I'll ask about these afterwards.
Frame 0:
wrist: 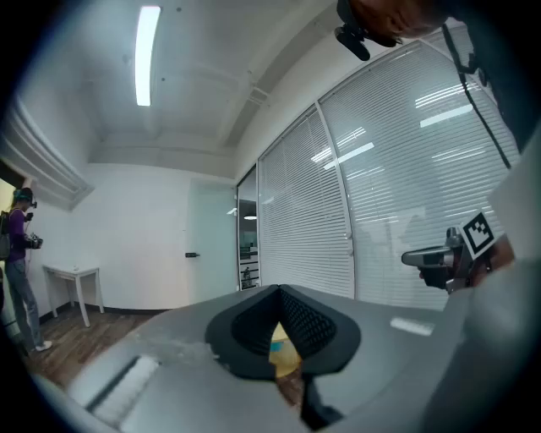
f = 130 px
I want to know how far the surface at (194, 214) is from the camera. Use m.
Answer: 1.95 metres
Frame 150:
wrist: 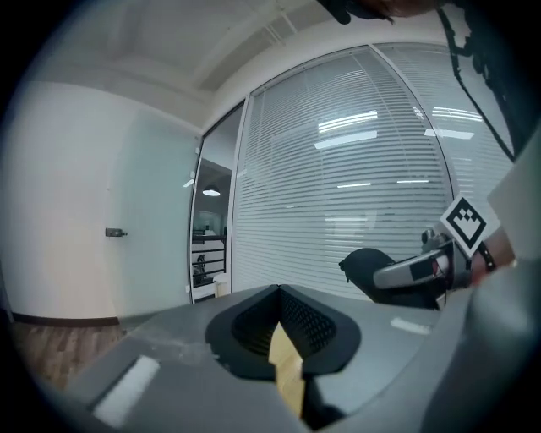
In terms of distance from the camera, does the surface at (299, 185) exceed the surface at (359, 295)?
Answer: Yes
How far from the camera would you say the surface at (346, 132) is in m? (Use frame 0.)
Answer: 0.72 metres
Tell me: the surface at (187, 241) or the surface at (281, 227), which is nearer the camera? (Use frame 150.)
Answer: The surface at (281, 227)
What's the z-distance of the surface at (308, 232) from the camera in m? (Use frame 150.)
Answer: 0.54 metres
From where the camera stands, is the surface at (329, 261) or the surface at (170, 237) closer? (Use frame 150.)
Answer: The surface at (329, 261)
